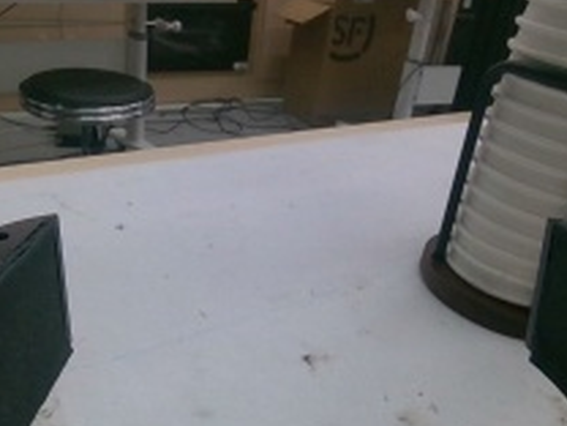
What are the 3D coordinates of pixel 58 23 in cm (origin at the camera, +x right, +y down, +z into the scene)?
(-78.7, -66.1, 204.9)

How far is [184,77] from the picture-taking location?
2761 mm

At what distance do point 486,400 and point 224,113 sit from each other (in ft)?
8.568

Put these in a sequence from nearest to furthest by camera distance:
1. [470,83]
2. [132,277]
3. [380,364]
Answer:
[380,364]
[132,277]
[470,83]

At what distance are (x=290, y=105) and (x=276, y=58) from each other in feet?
0.793

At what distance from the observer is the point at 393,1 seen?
8.517 ft

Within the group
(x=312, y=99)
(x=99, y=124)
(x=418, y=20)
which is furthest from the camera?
(x=312, y=99)

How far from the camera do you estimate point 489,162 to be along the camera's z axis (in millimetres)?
318

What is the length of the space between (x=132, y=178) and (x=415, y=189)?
0.736 feet

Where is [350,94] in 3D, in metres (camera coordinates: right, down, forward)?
(0.296, -0.533, 2.725)

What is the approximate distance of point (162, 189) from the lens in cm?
42.2

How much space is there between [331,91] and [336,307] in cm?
244.9

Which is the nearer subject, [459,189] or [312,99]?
[459,189]

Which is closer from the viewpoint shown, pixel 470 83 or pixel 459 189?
pixel 459 189

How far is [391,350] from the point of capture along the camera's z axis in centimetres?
28.8

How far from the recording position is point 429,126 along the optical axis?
25.99 inches

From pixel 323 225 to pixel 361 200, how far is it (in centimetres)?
6.0

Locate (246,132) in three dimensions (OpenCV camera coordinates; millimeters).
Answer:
(-164, -347, 2590)

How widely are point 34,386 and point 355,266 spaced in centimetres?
28.6

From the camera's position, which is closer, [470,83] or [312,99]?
[470,83]

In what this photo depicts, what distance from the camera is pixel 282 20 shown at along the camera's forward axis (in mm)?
2860

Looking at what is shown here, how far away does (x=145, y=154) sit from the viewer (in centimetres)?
48.0

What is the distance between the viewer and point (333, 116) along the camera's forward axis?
2746 millimetres
